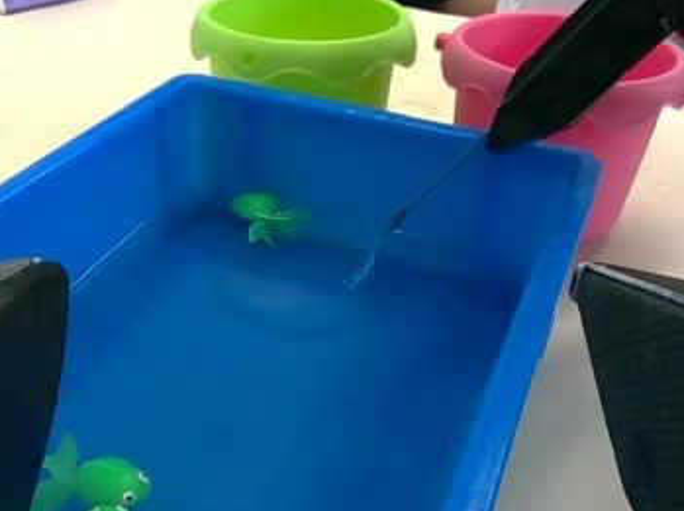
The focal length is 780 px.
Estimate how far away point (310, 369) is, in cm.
30.2
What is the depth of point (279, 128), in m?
0.354
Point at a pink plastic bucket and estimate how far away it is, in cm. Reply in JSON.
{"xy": [665, 83], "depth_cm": 28.4}
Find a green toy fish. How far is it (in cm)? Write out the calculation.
Pixel: (269, 220)
Opposite edges: (231, 203), (294, 234)
Size in the image = √((294 − 231)² + (234 − 203)²) = 70 px
Physical size ≈ 3.5 cm
Depth = focal length × physical size / size in the image = 780 × 3.5 / 70 = 39.0 cm
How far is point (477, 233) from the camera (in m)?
0.333
